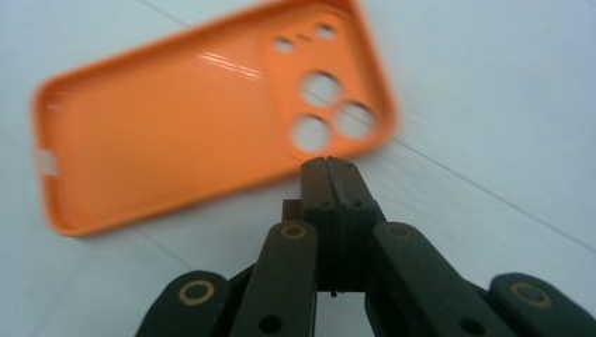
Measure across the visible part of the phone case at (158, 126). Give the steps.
Real size ~ 16.4 cm
Edge pixels: (39, 163), (376, 59)
Size in the image = sqrt((376 - 39)**2 + (163 - 59)**2) = 353 px
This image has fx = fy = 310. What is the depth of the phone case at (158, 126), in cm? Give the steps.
Depth = focal length * real size / size in the image = 310 * 16.4 / 353 = 14.4 cm
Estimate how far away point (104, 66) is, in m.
0.15
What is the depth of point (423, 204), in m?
0.12
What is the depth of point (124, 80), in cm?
14.5
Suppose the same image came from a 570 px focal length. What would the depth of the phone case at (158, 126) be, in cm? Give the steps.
Depth = focal length * real size / size in the image = 570 * 16.4 / 353 = 26.5 cm
